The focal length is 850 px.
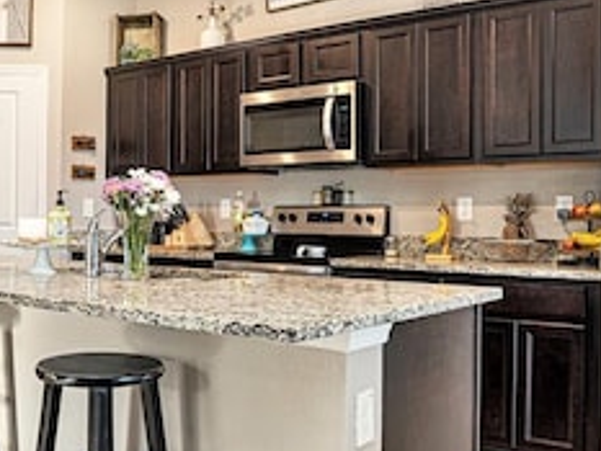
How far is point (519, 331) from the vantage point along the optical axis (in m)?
3.78

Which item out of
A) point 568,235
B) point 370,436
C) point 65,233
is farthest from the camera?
point 568,235

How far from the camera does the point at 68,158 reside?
5582mm

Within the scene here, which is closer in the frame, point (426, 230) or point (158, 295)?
point (158, 295)

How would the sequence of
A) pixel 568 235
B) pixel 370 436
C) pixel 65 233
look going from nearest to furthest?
1. pixel 370 436
2. pixel 65 233
3. pixel 568 235

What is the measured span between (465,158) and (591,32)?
31.3 inches

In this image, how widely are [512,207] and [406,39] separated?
1005mm

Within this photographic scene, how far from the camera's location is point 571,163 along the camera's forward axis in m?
4.32

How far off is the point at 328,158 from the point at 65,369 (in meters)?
2.78

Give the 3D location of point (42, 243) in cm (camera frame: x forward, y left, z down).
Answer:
(294, 92, 7)

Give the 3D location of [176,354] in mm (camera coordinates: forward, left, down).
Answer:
(2321, 347, 353)

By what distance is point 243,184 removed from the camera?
561 centimetres

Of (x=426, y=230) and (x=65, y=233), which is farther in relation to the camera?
(x=426, y=230)

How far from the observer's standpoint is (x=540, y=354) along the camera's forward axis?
12.3 ft

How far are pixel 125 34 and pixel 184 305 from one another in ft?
13.8

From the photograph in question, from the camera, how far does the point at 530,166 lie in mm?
4431

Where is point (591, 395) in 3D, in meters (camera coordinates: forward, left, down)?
(3.65, -1.13, 0.67)

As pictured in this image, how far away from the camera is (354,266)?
4.35 meters

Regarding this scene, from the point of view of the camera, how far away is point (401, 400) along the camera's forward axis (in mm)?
2303

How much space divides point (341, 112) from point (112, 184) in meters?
2.04

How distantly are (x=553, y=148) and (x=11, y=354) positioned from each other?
2563 millimetres

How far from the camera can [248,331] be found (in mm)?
1750
